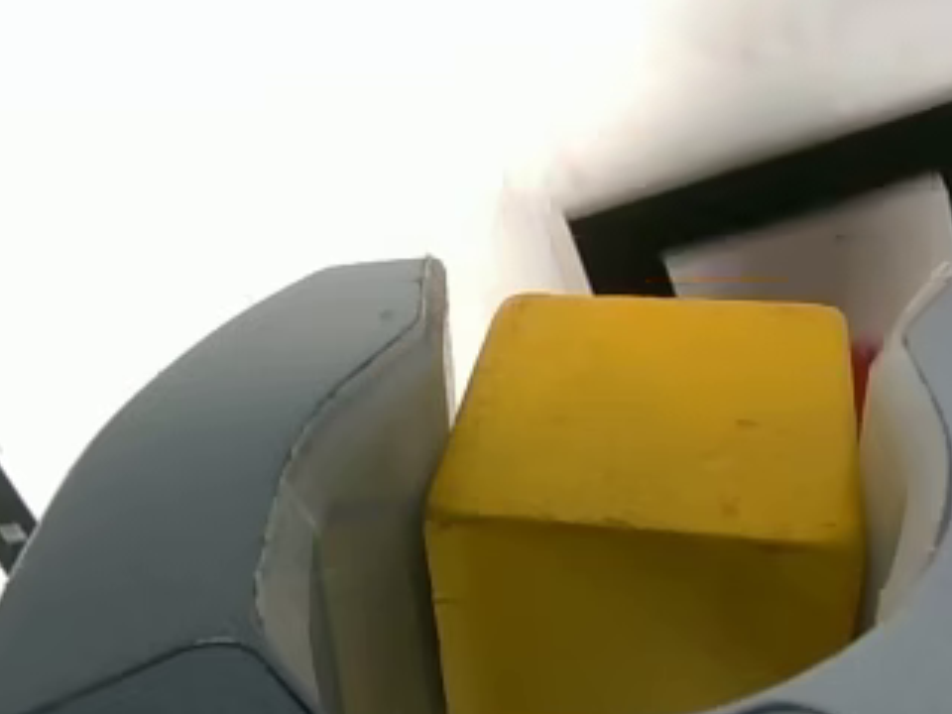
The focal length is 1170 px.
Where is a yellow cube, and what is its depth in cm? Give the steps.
Location: (644, 498)
Endpoints: (428, 520), (858, 493)
Size in pixels = √((858 - 428)² + (520 - 493)²) = 431 px
Physical size ≈ 3.9 cm
Depth = focal length × physical size / size in pixels = 1170 × 3.9 / 431 = 10.6 cm
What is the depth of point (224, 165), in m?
0.267
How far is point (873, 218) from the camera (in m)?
0.252
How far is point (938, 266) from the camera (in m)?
0.255
